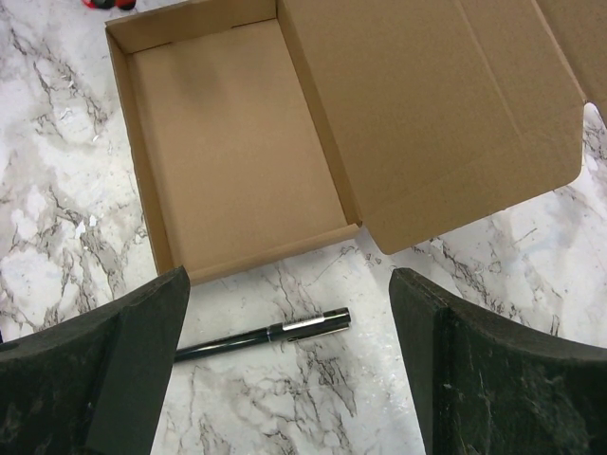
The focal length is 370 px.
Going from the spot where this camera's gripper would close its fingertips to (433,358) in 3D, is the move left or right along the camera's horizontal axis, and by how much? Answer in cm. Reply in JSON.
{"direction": "right", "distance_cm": 4.2}

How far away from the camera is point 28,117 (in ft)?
0.969

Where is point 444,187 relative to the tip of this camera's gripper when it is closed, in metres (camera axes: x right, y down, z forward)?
(0.077, -0.039, 0.039)

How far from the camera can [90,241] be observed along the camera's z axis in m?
0.273

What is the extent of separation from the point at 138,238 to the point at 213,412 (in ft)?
0.437

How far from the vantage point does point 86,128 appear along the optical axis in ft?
0.959

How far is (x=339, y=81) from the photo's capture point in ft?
0.786

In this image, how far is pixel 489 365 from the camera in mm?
73

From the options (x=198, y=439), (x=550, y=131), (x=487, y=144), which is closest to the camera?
(x=550, y=131)

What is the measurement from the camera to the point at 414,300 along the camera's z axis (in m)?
0.120

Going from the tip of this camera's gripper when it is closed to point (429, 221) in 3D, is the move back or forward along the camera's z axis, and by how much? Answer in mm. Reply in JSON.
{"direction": "forward", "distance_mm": 47}

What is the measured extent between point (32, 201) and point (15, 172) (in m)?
0.029

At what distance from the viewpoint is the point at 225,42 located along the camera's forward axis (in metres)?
0.304

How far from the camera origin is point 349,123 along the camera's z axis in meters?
0.235

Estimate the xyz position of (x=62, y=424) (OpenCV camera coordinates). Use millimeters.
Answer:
(-47, 37, 71)

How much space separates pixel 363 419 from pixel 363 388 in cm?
2.0

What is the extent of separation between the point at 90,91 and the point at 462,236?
312mm

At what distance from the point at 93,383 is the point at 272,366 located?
183mm

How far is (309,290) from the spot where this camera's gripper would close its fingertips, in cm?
11.7

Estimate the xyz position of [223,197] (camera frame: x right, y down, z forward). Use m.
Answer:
(-0.060, -0.023, 0.275)

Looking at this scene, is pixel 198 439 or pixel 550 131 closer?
pixel 550 131

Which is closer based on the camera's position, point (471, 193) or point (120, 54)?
point (471, 193)

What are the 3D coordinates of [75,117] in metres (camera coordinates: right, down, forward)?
(-0.183, -0.090, 0.294)

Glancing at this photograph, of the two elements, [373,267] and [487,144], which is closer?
[487,144]

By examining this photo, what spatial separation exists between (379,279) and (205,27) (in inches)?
9.44

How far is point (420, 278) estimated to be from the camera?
12.8cm

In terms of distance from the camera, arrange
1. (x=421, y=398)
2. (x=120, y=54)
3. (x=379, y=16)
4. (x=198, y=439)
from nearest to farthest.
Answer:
(x=421, y=398) → (x=379, y=16) → (x=198, y=439) → (x=120, y=54)
